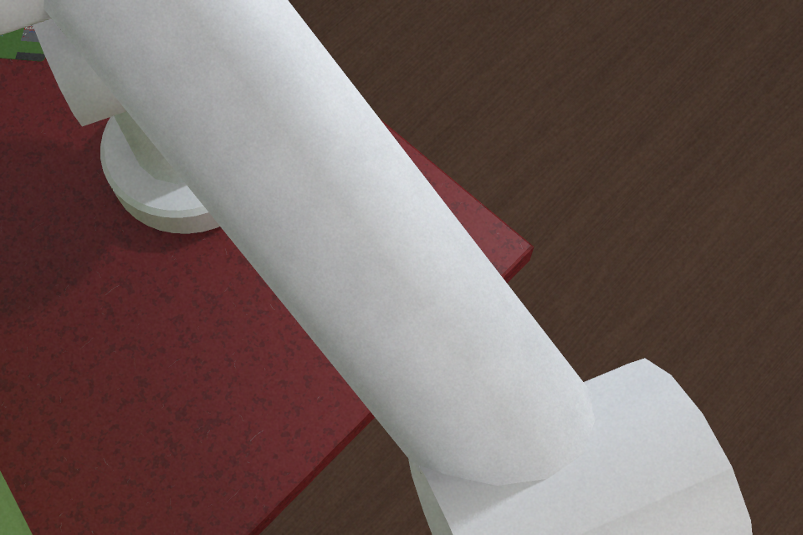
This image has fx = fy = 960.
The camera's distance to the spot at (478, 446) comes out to 34.2 centimetres.
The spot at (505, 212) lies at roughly 174.7 centimetres from the camera.
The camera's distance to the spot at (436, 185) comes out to 73.5 centimetres.
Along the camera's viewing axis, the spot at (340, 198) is 32.9 centimetres out.
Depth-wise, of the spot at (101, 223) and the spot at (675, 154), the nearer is the spot at (101, 223).
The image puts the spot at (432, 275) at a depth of 33.7 centimetres.
